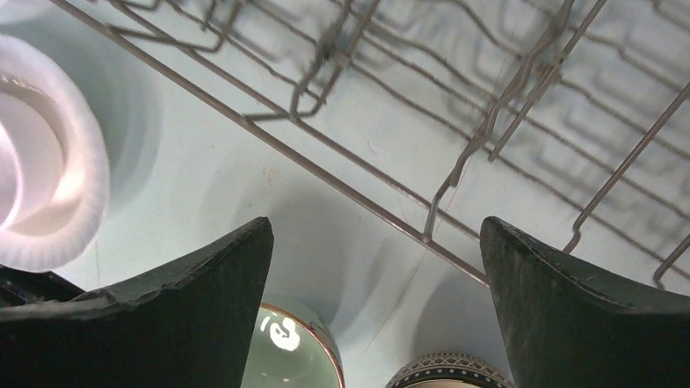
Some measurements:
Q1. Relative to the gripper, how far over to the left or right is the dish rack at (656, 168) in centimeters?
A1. right: 17.6 cm

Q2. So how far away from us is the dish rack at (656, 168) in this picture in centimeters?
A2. about 23.4 cm

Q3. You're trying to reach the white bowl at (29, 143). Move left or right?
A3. left

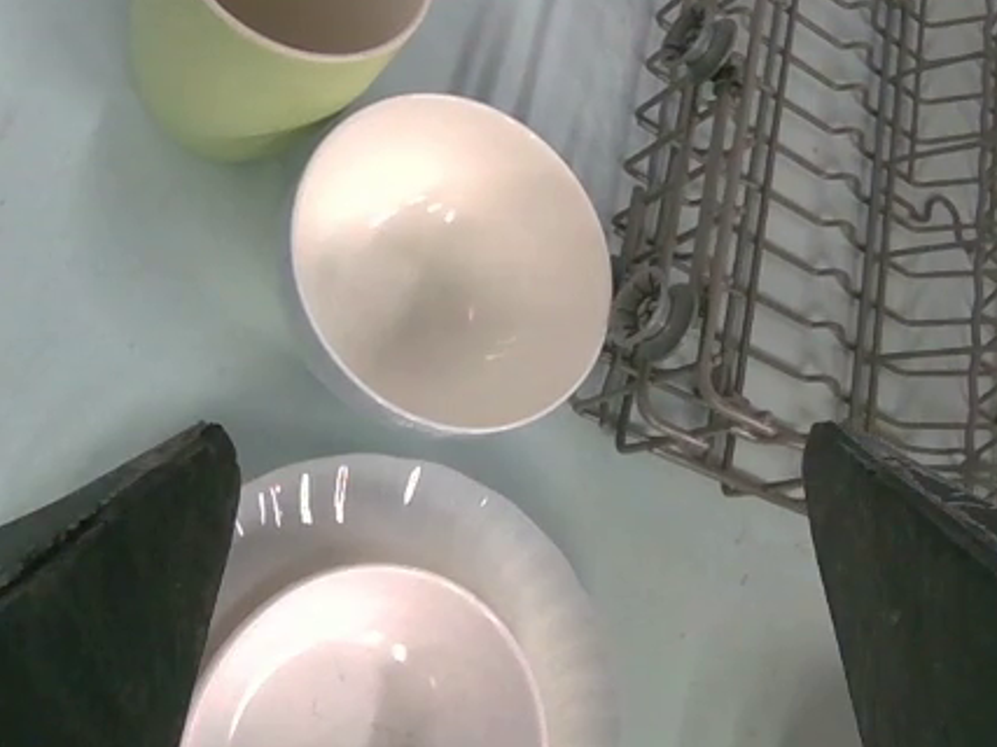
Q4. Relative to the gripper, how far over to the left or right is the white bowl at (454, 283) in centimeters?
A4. left: 2.4 cm

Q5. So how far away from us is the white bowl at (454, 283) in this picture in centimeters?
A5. about 39.1 cm

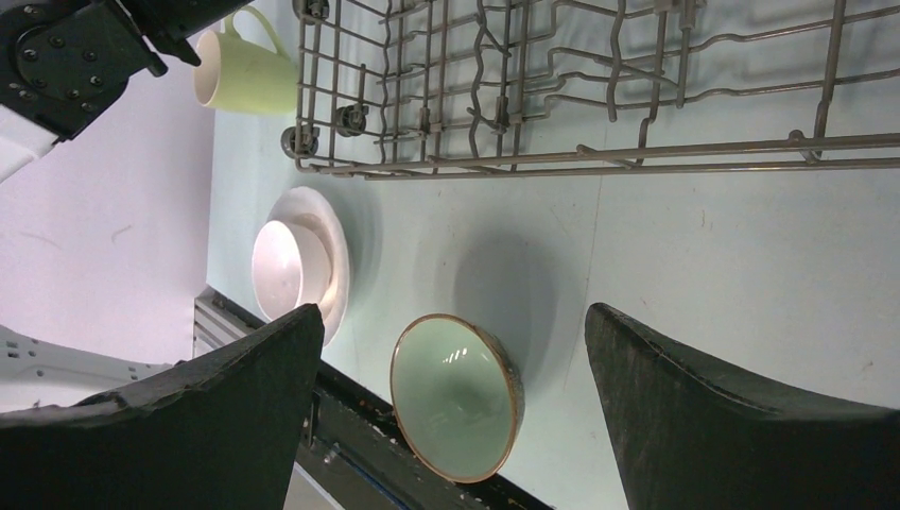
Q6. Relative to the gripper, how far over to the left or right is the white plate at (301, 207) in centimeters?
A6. left: 16.9 cm

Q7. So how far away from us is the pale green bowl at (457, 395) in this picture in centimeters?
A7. about 37.9 cm

